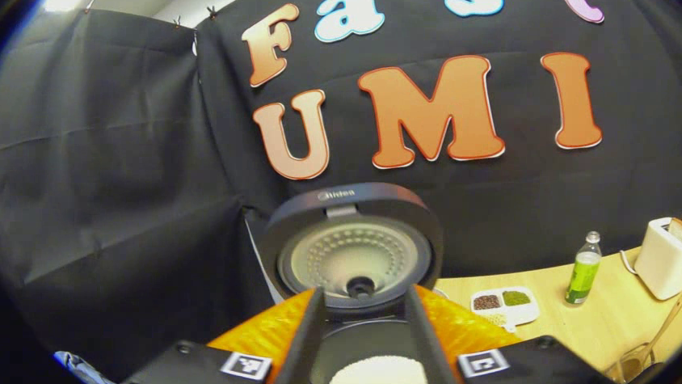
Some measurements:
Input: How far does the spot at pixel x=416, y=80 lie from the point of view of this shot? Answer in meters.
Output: Roughly 0.596 m
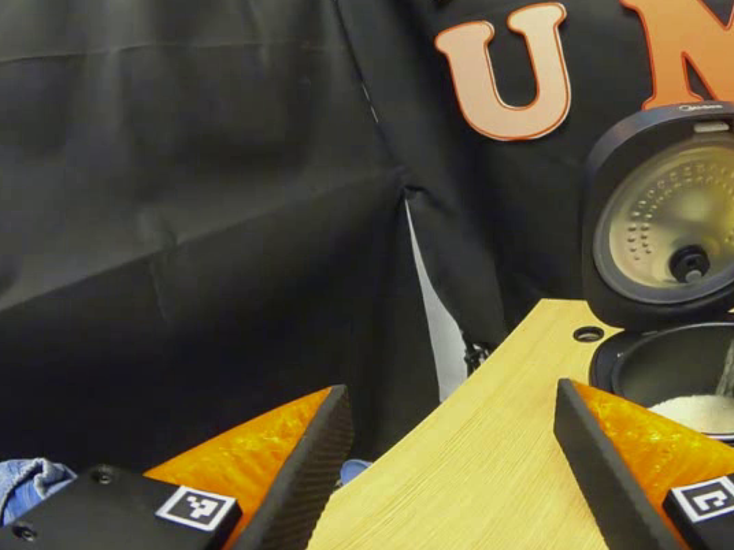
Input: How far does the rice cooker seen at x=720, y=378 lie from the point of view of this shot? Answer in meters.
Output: Roughly 0.359 m
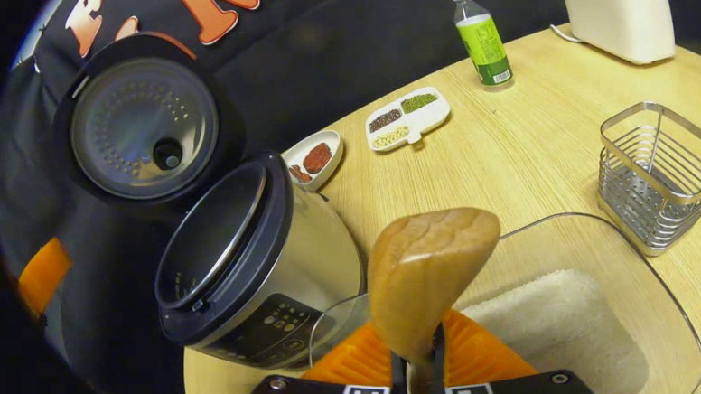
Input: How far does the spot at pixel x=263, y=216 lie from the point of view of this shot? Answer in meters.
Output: Roughly 0.209 m
